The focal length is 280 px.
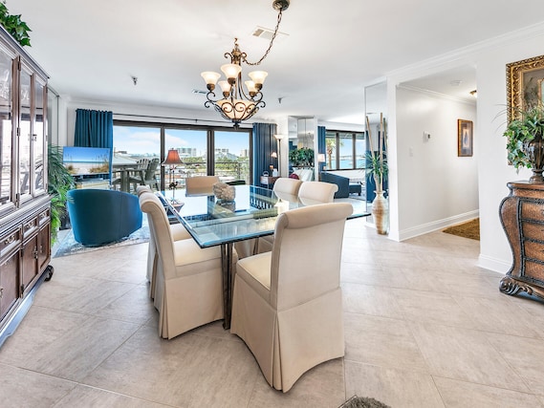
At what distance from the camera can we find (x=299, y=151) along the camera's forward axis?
24.9 feet

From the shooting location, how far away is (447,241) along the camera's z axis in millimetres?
3978

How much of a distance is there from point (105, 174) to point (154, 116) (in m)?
1.57

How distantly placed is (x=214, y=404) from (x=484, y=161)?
3311mm

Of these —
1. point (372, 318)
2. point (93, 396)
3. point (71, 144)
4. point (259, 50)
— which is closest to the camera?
point (93, 396)

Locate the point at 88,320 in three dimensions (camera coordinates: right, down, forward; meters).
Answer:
(-1.33, 0.85, 2.08)

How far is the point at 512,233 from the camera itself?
2368 mm

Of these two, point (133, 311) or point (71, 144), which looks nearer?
point (133, 311)

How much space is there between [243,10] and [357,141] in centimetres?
787

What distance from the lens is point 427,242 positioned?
13.0 ft

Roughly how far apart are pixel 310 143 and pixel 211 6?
18.2 feet

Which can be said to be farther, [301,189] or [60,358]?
[301,189]

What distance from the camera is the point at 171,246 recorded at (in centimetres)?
181

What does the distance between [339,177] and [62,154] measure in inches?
241

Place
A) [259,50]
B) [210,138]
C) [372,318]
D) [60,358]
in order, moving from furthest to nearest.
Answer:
[210,138]
[259,50]
[372,318]
[60,358]

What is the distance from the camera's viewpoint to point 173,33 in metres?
2.68

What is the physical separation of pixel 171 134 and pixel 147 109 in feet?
2.28

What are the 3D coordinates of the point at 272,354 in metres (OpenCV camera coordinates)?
(0.00, 0.75, 1.43)

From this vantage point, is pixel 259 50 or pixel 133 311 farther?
pixel 259 50

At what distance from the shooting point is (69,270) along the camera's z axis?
9.95ft

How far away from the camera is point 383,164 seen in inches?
169

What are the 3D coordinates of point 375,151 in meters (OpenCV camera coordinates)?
(1.62, -0.83, 4.45)

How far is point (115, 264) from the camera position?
10.6ft
